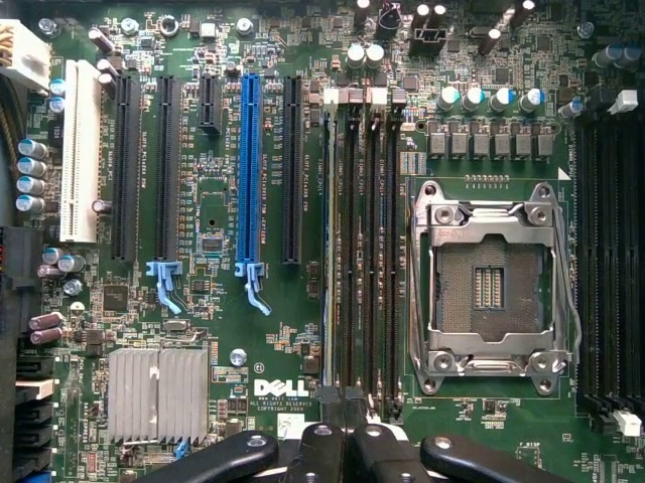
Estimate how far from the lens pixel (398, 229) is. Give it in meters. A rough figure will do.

0.19 meters

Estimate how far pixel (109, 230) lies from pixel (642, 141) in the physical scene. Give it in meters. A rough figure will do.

0.27 meters

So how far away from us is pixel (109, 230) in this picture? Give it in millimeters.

198 millimeters

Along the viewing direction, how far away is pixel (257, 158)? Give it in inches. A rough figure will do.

8 inches

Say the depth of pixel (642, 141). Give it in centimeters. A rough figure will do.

19 centimeters

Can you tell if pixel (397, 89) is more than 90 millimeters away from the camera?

yes

